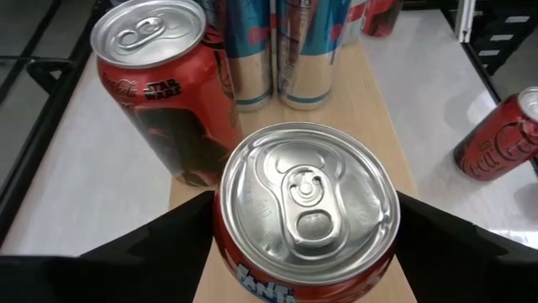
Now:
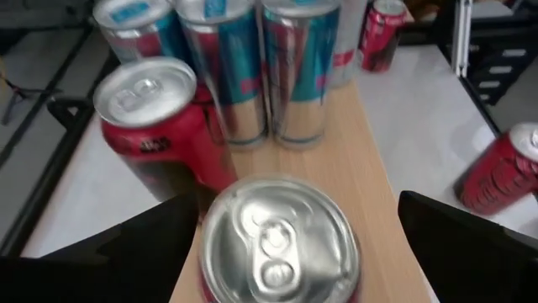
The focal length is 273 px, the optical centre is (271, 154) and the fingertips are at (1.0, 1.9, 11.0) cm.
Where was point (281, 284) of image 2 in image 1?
[318, 234]
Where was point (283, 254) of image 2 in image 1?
[316, 202]
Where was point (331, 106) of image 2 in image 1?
[339, 64]
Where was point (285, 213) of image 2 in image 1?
[312, 160]
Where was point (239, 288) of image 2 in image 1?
[269, 242]
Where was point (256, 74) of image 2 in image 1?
[265, 24]
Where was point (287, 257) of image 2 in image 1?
[321, 205]
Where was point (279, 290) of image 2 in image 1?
[317, 240]
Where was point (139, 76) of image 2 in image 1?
[142, 13]
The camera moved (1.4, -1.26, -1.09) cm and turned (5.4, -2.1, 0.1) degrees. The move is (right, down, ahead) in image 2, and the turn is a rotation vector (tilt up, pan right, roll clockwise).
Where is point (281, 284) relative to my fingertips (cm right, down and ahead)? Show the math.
In image 1: (318, 234)
Lens distortion: small
Without the rotation = (318, 234) rotated by (-5.4, 2.1, -0.1) degrees = (330, 263)
Parallax in x = 330 − 281 = 49 px
Pixels from centre = 330 − 271 = 59 px
Depth = (focal length × move right − pixels from centre × move ahead) ÷ parallax = (273 × 1.4 − 59 × (-1.09)) ÷ 49 = (382.2 − (-64.31)) ÷ 49 = 446.51 ÷ 49 = 9.1 cm
Right of the camera = (x − centre x) × depth ÷ focal length = (281 − 271) × 9.1 ÷ 273 = 0.3 cm
Down from the camera = (y − centre y) × depth ÷ focal length = (284 − 154) × 9.1 ÷ 273 = 4.3 cm
Offset = (right, down, depth) − fingertips = (0.3, 4.3, 9.1) − (1.0, 1.9, 11.0) = (-0.7, 2.4, -1.9) cm
Between the fingers? maybe
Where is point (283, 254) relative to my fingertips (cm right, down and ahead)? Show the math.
In image 1: (316, 202)
Lens distortion: small
Without the rotation = (316, 202) rotated by (-5.4, 2.1, -0.1) degrees = (328, 229)
Parallax in x = 328 − 283 = 45 px
Pixels from centre = 328 − 271 = 57 px
Depth = (focal length × move right − pixels from centre × move ahead) ÷ parallax = (273 × 1.4 − 57 × (-1.09)) ÷ 45 = (382.2 − (-62.13)) ÷ 45 = 444.33 ÷ 45 = 9.9 cm
Right of the camera = (x − centre x) × depth ÷ focal length = (283 − 271) × 9.9 ÷ 273 = 0.4 cm
Down from the camera = (y − centre y) × depth ÷ focal length = (254 − 154) × 9.9 ÷ 273 = 3.6 cm
Offset = (right, down, depth) − fingertips = (0.4, 3.6, 9.9) − (1.0, 1.9, 11.0) = (-0.6, 1.7, -1.1) cm
Between the fingers? maybe
